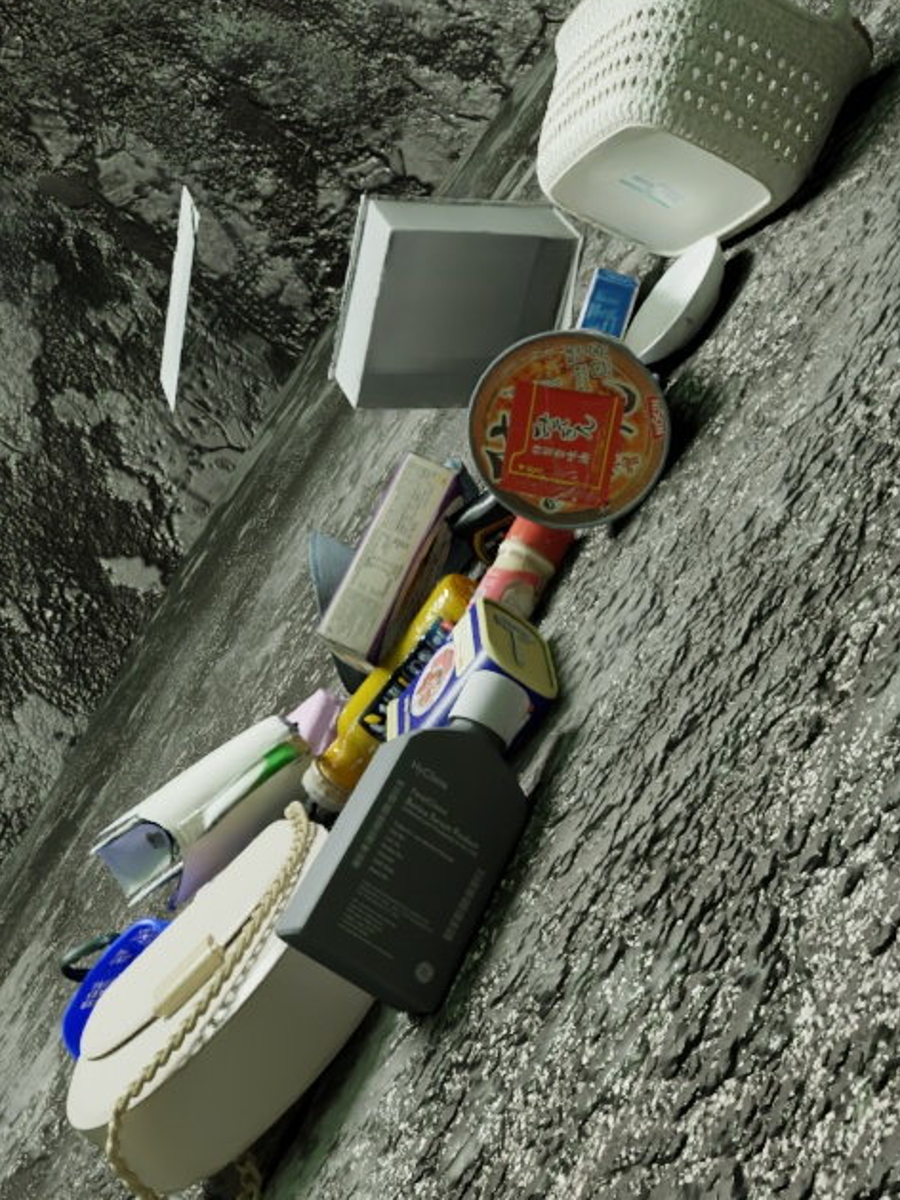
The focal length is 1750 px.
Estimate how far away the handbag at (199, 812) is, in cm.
123.7
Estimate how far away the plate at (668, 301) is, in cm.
120.0
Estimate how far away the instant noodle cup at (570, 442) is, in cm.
111.5
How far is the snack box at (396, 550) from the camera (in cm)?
124.1
